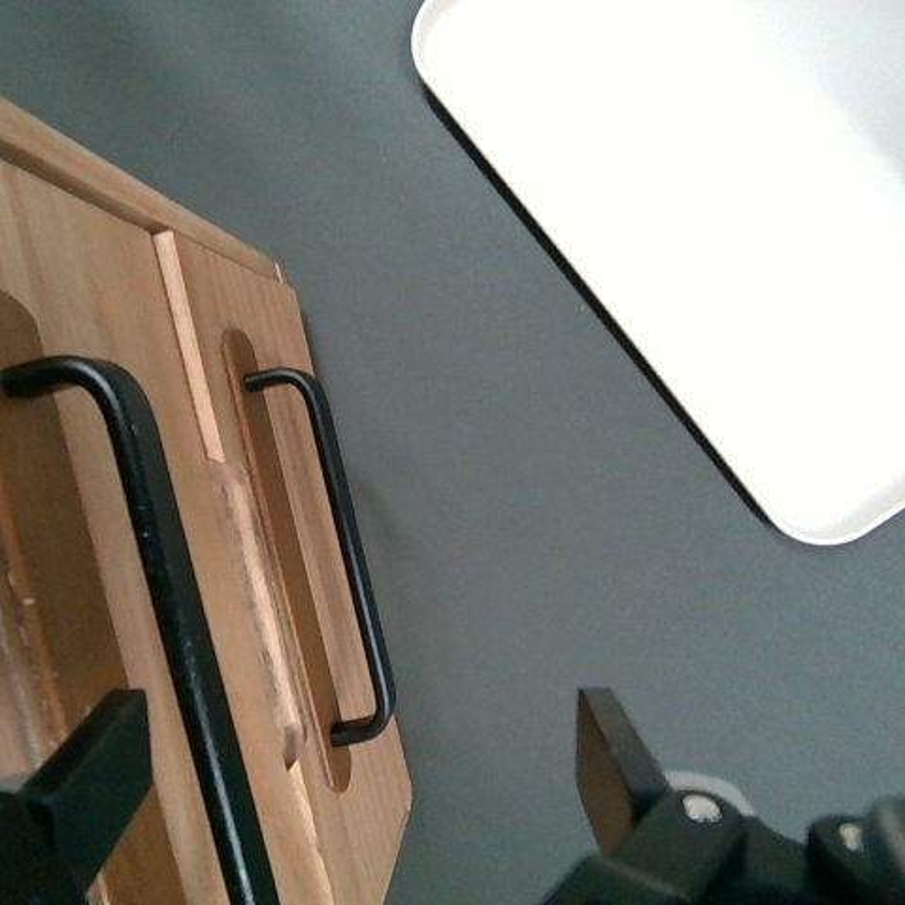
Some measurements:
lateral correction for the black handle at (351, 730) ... left
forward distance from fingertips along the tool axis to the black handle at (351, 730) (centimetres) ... 15.8
